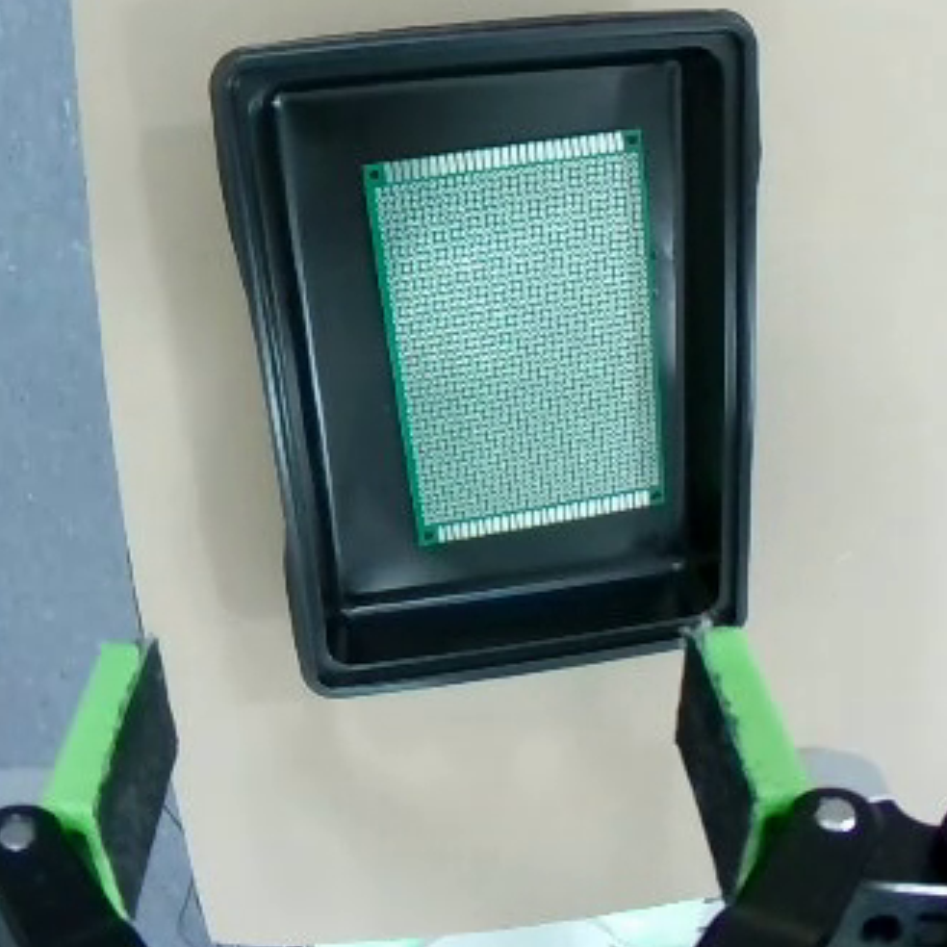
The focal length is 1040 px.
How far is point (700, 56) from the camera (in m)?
0.257
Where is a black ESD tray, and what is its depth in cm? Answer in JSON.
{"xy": [267, 362], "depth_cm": 26.2}
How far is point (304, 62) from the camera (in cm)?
24.0
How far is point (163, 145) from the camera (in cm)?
27.6
